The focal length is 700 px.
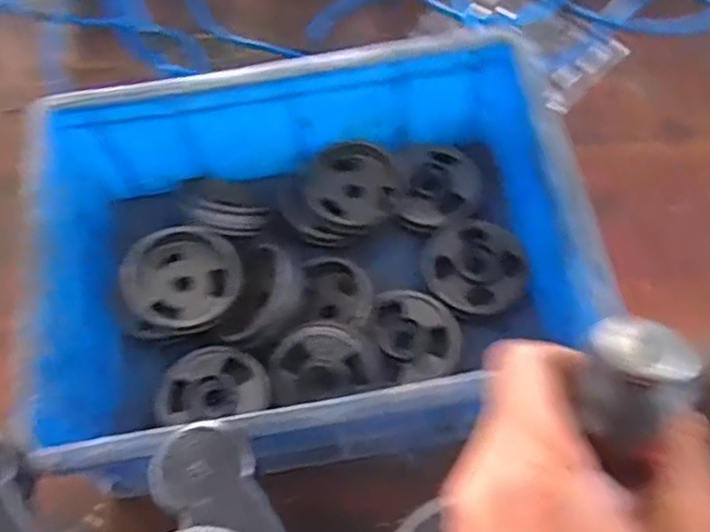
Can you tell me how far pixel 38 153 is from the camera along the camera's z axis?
1.811ft

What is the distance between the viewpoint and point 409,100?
2.019 ft

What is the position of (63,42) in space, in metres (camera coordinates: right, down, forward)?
(-0.312, -0.240, 0.764)

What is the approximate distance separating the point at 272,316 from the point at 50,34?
16.87 inches

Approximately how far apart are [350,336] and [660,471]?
34.9 centimetres

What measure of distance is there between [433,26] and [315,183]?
24.7 cm

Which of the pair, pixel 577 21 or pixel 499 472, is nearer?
pixel 499 472

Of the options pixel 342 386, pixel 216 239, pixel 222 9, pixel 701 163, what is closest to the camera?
pixel 342 386

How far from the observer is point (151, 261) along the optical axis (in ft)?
1.965

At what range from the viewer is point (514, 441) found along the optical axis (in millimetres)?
206

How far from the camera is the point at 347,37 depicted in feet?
2.487

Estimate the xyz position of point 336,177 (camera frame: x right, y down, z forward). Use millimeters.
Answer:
(-16, -81, 643)

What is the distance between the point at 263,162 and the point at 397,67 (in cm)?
16.0

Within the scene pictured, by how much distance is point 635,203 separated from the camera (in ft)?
2.106

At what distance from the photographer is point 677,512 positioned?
20.6 cm

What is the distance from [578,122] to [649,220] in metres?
0.160

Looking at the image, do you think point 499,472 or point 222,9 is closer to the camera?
point 499,472

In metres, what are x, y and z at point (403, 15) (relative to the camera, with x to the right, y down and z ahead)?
(0.052, -0.270, 0.753)

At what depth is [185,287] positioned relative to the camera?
60.5 centimetres

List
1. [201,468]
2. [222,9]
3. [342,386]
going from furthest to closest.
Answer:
[222,9], [342,386], [201,468]

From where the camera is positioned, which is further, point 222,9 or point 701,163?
point 222,9

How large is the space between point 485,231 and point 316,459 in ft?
0.817

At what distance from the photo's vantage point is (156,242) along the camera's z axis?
0.595 m
